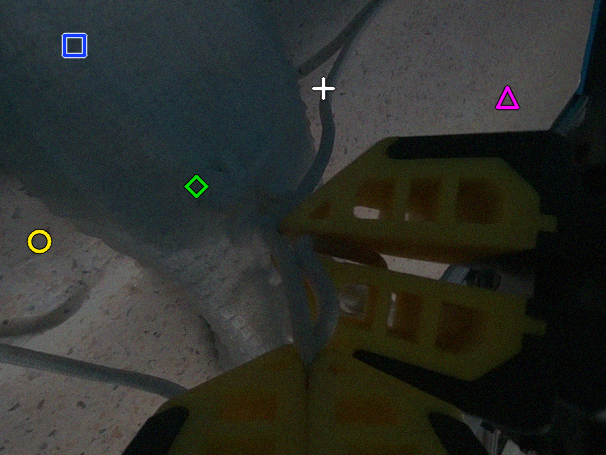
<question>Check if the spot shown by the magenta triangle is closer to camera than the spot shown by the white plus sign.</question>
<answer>nope</answer>
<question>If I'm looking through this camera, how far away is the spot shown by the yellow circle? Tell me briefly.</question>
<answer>Looks like 11.6 centimetres.</answer>
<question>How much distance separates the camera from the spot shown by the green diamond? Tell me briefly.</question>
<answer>Depth: 9.9 centimetres.</answer>
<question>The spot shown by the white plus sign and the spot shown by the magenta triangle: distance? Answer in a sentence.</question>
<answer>I'd say 26.1 centimetres.</answer>
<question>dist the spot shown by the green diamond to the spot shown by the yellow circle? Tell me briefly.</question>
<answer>5.9 centimetres or so.</answer>
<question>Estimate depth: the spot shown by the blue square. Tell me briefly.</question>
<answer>Close to 8.3 centimetres.</answer>
